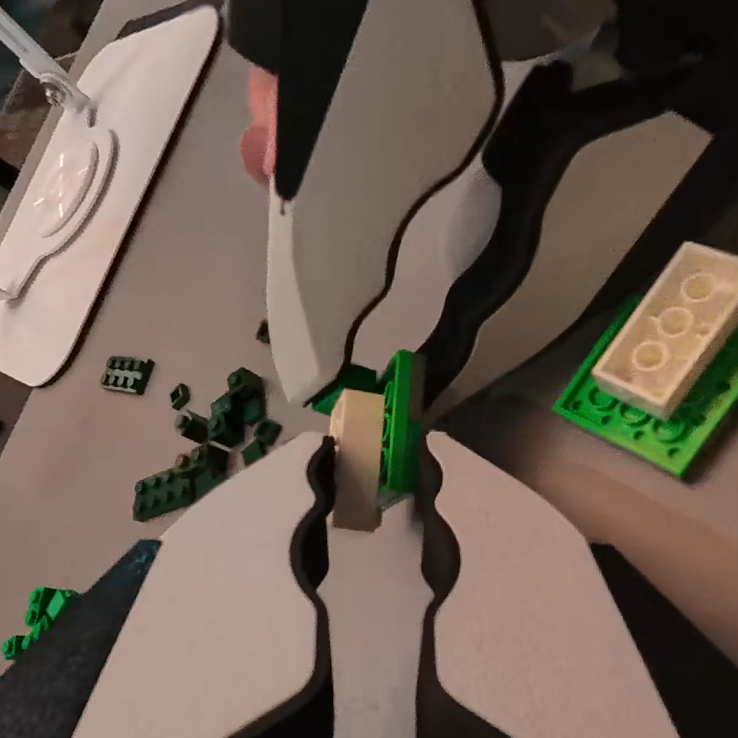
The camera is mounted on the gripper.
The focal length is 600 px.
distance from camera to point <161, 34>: 15.7 inches
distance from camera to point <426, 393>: 5.8 inches
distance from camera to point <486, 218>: 7.3 inches
